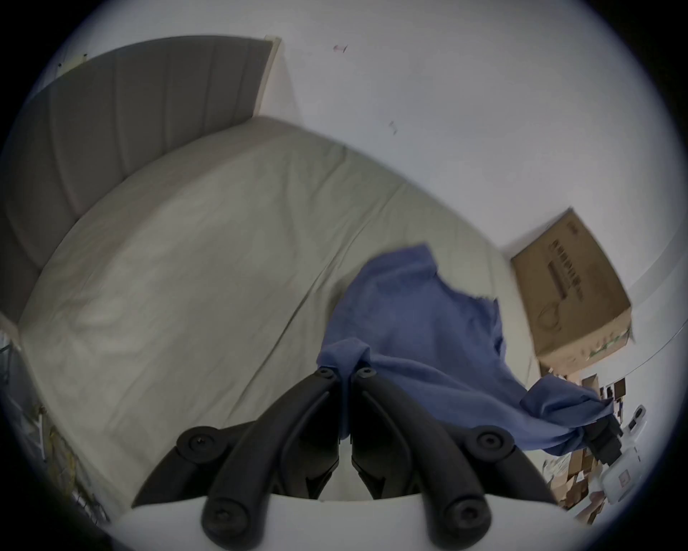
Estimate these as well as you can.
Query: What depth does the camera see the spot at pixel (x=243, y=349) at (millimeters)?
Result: 217 millimeters
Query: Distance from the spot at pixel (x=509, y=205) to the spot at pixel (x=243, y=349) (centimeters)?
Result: 115.9 centimeters
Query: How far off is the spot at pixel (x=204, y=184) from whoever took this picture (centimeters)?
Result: 32.0 centimeters
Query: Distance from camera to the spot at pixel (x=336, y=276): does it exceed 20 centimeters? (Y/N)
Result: Y
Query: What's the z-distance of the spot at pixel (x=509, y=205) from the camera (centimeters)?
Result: 74.6 centimeters
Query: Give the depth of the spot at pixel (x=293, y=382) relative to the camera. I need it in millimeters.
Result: 219 millimeters
